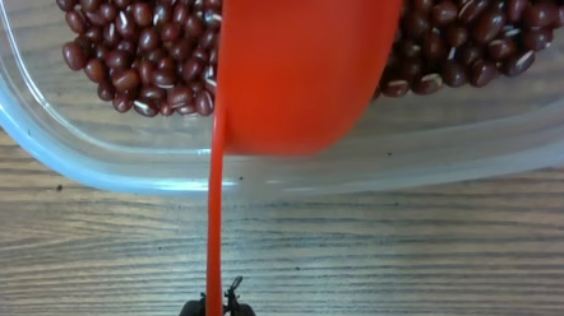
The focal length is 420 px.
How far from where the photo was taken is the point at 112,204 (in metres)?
0.184

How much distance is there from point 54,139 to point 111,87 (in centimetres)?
2.9

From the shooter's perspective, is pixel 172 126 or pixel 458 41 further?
pixel 172 126

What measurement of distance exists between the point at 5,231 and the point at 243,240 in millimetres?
122

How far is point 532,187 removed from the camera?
0.171m

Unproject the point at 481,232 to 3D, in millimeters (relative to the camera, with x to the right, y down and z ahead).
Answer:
(80, 31, 178)

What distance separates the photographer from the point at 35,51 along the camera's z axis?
163 mm

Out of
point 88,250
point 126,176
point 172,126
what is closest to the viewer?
point 126,176

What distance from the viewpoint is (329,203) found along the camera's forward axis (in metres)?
0.177

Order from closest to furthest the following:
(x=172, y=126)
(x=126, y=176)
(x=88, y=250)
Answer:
1. (x=126, y=176)
2. (x=172, y=126)
3. (x=88, y=250)

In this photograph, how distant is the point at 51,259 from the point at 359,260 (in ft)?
0.496

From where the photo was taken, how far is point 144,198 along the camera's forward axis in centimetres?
18.2

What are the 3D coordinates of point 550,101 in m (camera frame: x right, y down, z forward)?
(0.095, -0.020, 0.160)

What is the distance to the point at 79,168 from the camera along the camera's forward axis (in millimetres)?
97

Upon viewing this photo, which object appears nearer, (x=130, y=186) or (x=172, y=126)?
(x=130, y=186)

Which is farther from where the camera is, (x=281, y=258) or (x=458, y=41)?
(x=281, y=258)

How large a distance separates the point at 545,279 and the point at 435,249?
0.046 m

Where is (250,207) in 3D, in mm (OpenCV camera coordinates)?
(-14, 22, 181)

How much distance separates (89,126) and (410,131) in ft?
0.434

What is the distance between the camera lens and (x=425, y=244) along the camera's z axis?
0.596 feet

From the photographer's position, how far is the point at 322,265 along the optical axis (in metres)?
0.188

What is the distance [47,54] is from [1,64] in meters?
0.077

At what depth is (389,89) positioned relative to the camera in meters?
0.121
